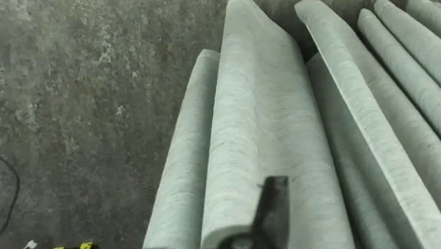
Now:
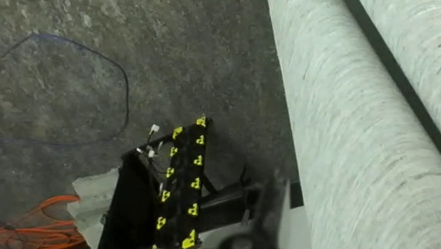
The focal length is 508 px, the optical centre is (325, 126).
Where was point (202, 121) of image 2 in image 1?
[87, 246]
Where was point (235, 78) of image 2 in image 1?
[136, 211]
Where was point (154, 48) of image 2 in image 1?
[59, 162]
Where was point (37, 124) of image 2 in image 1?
out of view
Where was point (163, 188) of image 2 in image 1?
out of view
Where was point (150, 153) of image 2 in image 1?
out of view
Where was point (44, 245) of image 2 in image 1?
out of view
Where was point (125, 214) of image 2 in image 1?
out of view
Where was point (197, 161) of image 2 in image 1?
out of view
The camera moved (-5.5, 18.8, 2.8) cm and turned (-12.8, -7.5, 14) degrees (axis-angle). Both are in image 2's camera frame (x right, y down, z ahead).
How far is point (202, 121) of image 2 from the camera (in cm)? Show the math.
Same point in image 1: (87, 246)
Lens distortion: small
With the camera's turn undone = (87, 246) rotated by (12.8, 7.5, -14) degrees = (190, 170)
Shift in y = 170 - 121 = 49 px
Pixels from centre = 170 - 126 = 44 px
Depth = (focal length * move down - pixels from centre * move ahead) / shift = (508 * 18.8 - 44 * 2.8) / 49 = (9550.4 - 123.2) / 49 = 9427.2 / 49 = 192.4 cm
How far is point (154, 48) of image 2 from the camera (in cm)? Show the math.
Same point in image 1: (59, 162)
Lens distortion: small
With the camera's turn undone = (59, 162) rotated by (12.8, 7.5, -14) degrees = (141, 102)
Shift in y = 102 - 48 = 54 px
Pixels from centre = 102 - 126 = -24 px
Depth = (focal length * move down - pixels from centre * move ahead) / shift = (508 * 18.8 - (-24) * 2.8) / 54 = (9550.4 - (-67.2)) / 54 = 9617.6 / 54 = 178.1 cm
